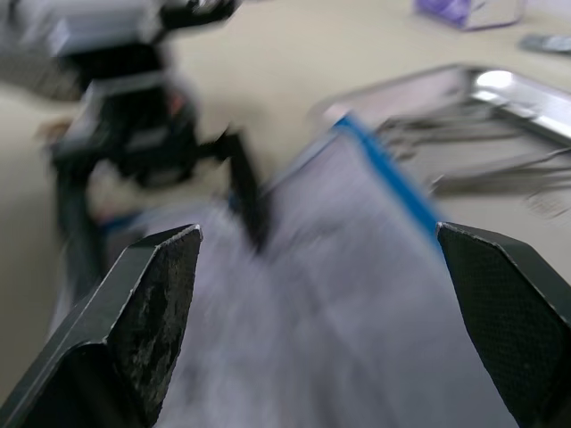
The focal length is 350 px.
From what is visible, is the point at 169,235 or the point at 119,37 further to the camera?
the point at 119,37

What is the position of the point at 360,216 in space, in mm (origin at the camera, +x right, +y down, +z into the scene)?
(35, 2, 163)

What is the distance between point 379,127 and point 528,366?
8.17 inches

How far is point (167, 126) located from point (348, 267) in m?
0.122

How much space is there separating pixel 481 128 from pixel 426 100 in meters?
0.051

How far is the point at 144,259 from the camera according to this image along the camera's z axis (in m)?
0.068

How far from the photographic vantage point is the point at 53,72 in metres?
0.180

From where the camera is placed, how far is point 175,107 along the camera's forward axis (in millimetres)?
194

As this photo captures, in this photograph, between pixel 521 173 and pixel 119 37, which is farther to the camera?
pixel 521 173

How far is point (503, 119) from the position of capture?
0.876ft

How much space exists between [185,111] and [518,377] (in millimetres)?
189

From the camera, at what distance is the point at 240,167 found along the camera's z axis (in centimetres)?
18.7

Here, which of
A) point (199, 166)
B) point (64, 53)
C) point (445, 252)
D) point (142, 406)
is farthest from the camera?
point (199, 166)

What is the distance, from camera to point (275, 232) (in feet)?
0.573

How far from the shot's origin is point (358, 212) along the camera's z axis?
165mm

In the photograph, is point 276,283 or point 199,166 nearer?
point 276,283

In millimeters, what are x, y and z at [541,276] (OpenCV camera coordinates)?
(45, 12, 62)

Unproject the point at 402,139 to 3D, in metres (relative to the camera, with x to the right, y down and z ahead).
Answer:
(0.079, -0.049, 0.238)

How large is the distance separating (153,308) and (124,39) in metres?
0.141

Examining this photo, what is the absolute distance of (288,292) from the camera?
152mm

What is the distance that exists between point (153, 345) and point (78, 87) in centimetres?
16.2

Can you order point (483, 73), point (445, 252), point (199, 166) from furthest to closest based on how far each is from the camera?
point (483, 73) > point (199, 166) > point (445, 252)

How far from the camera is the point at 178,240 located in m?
0.083
